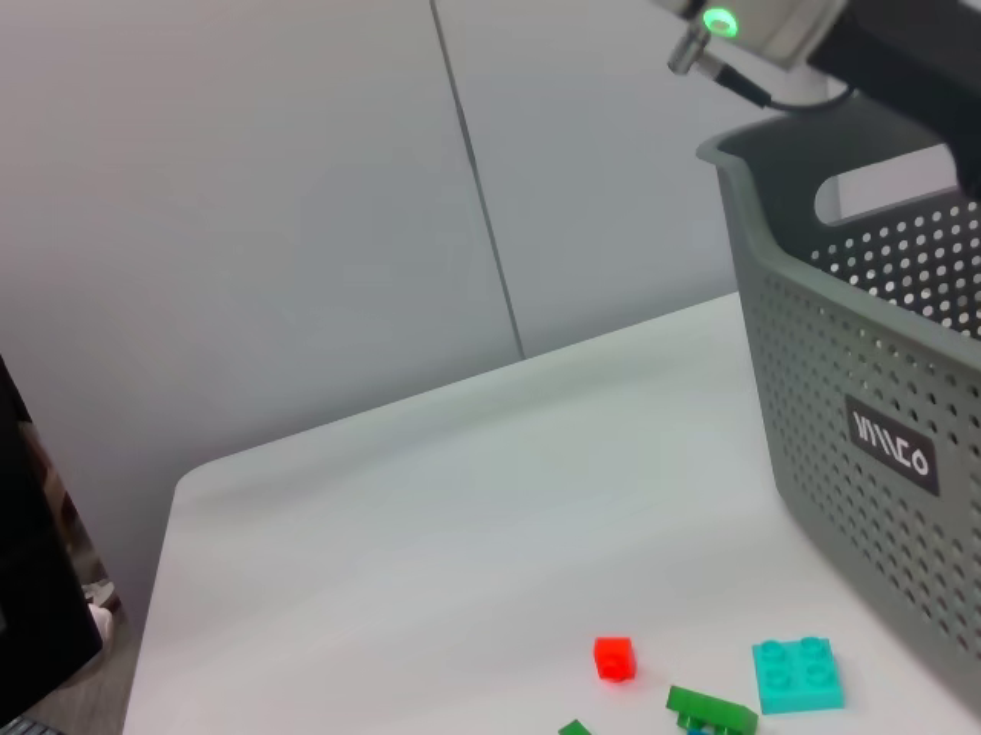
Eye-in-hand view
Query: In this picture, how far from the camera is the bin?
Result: 33.8 cm
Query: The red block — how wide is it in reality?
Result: 1.7 cm
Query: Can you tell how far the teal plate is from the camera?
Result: 37.7 cm
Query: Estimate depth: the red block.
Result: 40.7 cm
